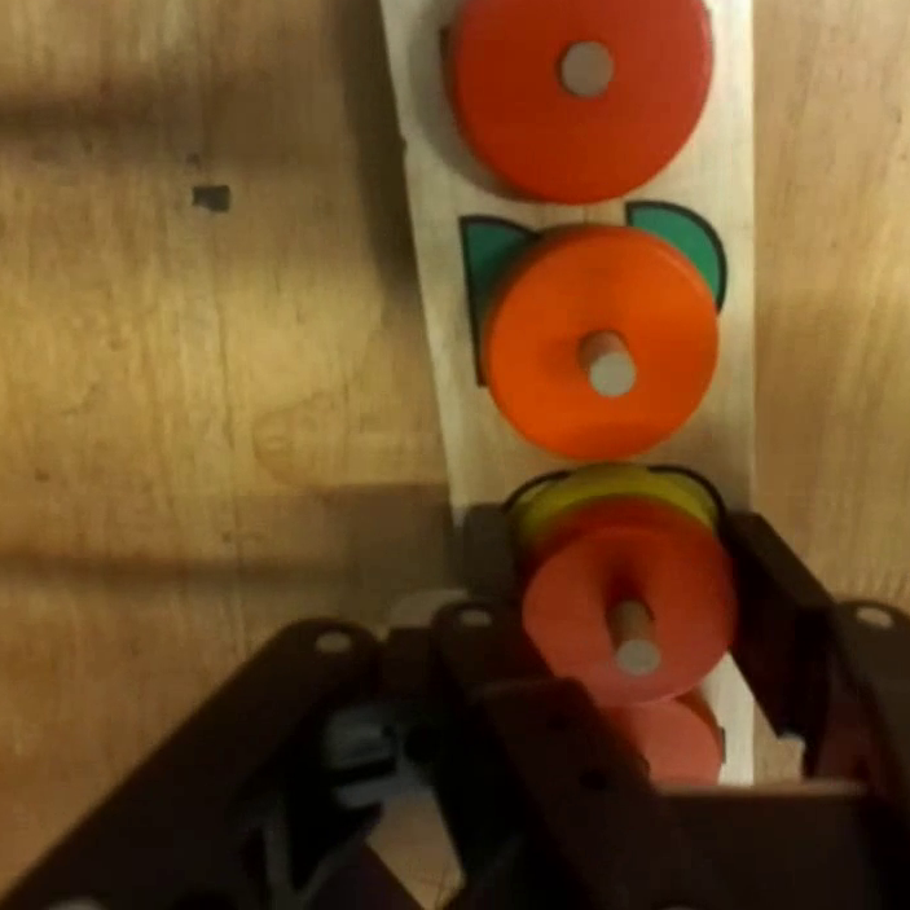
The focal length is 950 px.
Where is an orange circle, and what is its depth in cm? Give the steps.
Pixel: (664, 288)
Endpoints: (517, 434), (680, 255)
Span in the image = sqrt((680 - 517)^2 + (434 - 255)^2) = 242 px
Physical span: about 3.5 cm
Depth = focal length * physical span / span in the image = 950 * 3.5 / 242 = 13.7 cm
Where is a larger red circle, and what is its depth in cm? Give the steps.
Pixel: (519, 121)
Endpoints: (448, 91), (708, 91)
Span in the image = 708 - 448 = 260 px
Physical span: about 3.4 cm
Depth = focal length * physical span / span in the image = 950 * 3.4 / 260 = 12.4 cm
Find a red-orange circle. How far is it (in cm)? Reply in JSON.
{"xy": [566, 624], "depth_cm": 14.9}
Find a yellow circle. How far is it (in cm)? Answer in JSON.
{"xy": [611, 486], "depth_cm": 15.4}
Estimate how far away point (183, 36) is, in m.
0.150
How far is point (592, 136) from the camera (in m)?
0.126
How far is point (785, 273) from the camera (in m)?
0.162
